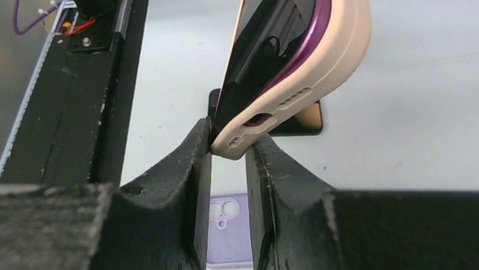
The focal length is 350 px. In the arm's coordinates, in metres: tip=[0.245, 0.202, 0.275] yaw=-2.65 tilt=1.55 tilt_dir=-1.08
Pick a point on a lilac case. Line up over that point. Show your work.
Lilac case: pixel (229, 218)
Where the gripper would land: (247, 257)
Gap right in the image ≈ -0.019 m
Gap up in the image ≈ 0.040 m
Image right, in the arm's axes = (cos(yaw), sin(yaw)) = (cos(-2.65), sin(-2.65)) = (-0.882, -0.472)
Image up, in the arm's axes = (-sin(yaw), cos(yaw)) = (0.472, -0.882)
Move = gap right × image right + gap up × image up = -0.019 × (-0.882, -0.472) + 0.040 × (0.472, -0.882) = (0.036, -0.026) m
Goal = tip + move = (0.245, 0.202) + (0.036, -0.026) = (0.281, 0.176) m
Distance to move = √(0.036² + (-0.026)²) = 0.044 m
Already lined up (within 0.02 m)? 0.044 ≥ 0.02, so no
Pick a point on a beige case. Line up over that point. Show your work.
Beige case: pixel (338, 55)
Where the gripper would land: (247, 257)
Gap right in the image ≈ 0.031 m
Gap up in the image ≈ -0.023 m (measured parallel to the ground, though from here the point appears above the landing spot)
Image right, in the arm's axes = (cos(yaw), sin(yaw)) = (cos(-2.65), sin(-2.65)) = (-0.882, -0.472)
Image up, in the arm's axes = (-sin(yaw), cos(yaw)) = (0.472, -0.882)
Move = gap right × image right + gap up × image up = 0.031 × (-0.882, -0.472) + (-0.023) × (0.472, -0.882) = (-0.038, 0.006) m
Goal = tip + move = (0.245, 0.202) + (-0.038, 0.006) = (0.207, 0.208) m
Distance to move = √((-0.038)² + 0.006²) = 0.038 m
Already lined up (within 0.02 m)? 0.038 ≥ 0.02, so no
